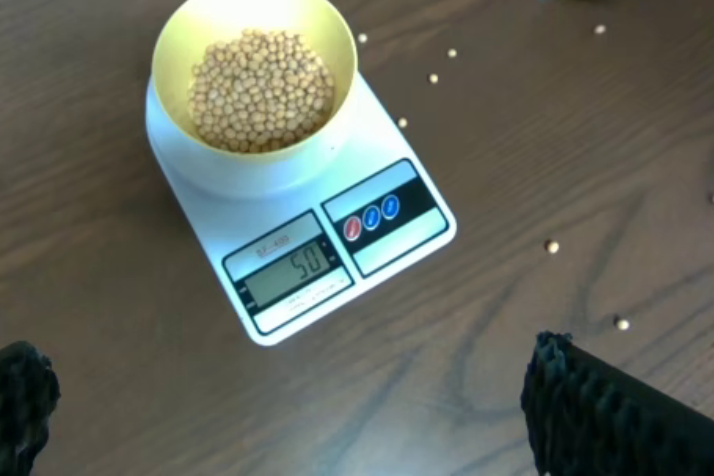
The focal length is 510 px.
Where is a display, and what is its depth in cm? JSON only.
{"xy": [291, 264], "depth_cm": 32.4}
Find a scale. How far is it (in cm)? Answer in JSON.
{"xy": [209, 209], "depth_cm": 33.3}
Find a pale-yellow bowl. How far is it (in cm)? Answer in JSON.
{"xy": [170, 68], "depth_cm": 31.2}
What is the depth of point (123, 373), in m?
0.324
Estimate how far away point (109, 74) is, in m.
0.393
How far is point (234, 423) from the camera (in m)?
0.312
